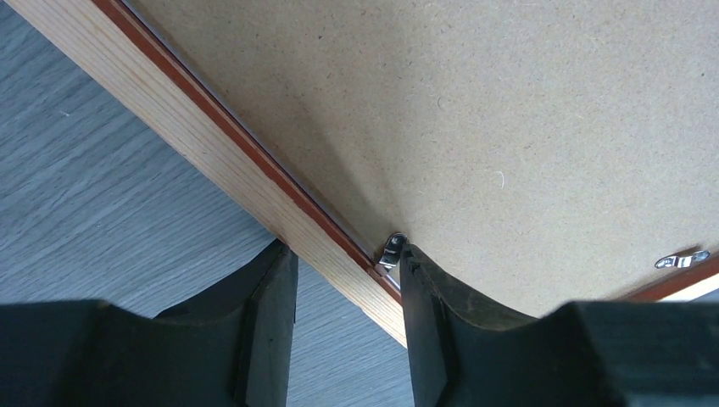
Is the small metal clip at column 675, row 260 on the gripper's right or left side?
right

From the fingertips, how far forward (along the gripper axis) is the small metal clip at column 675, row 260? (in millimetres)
I'd say 12 millimetres.

